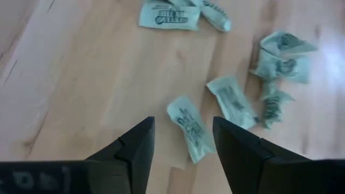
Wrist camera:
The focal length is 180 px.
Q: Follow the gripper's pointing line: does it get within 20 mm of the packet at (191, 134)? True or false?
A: false
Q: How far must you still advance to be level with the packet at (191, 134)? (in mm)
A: 44
